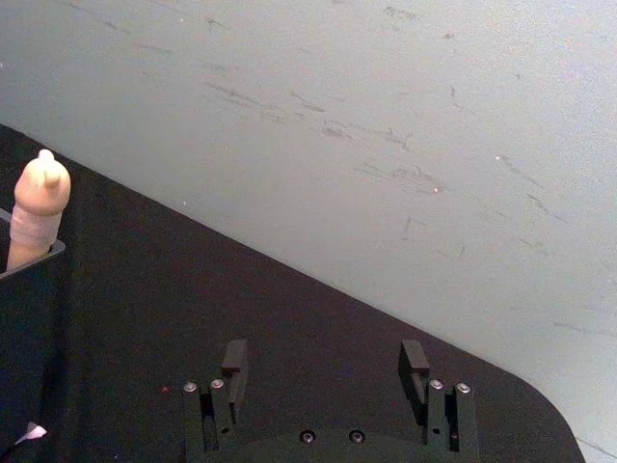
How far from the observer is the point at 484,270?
398 mm

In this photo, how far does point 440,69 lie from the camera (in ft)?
1.131

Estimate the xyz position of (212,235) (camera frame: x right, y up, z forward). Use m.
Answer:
(-0.110, -0.005, 0.445)

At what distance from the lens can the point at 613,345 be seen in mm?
391

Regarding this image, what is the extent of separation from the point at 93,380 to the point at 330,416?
173 mm

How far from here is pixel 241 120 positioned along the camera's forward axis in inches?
16.25

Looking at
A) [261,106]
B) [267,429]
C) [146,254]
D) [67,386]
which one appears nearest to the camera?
[67,386]

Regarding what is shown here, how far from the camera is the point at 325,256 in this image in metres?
0.442

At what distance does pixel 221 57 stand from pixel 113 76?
0.141 m

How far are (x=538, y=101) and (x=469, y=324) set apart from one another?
0.784 feet

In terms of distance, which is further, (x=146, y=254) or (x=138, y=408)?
(x=146, y=254)

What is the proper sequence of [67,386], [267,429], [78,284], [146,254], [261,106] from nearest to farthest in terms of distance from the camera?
[67,386]
[267,429]
[78,284]
[146,254]
[261,106]

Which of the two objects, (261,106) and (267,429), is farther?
(261,106)

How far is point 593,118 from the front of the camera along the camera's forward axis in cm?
32.6

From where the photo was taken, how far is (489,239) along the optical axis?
0.386m

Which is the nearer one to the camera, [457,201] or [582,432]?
[457,201]

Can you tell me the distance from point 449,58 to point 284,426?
1.107 feet

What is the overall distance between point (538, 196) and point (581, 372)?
0.690ft

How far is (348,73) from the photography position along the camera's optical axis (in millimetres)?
367

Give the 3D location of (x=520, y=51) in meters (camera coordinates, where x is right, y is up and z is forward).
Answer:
(0.184, 0.155, 0.323)

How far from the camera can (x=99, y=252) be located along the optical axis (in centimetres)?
35.5

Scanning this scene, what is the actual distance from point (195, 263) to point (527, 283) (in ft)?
1.132

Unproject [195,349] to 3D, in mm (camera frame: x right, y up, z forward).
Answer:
(-89, -94, 302)
